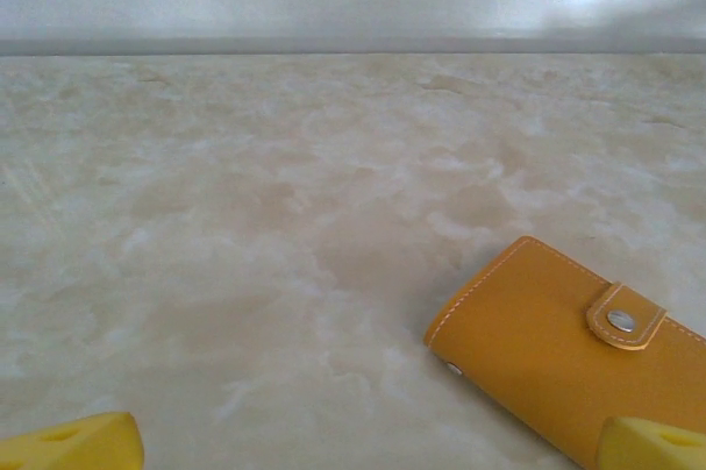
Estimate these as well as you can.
Measured left/right from the fingertips, the card holder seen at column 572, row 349 sits 7.2 centimetres right.
Measured from the camera, the card holder is 15.9 centimetres away.
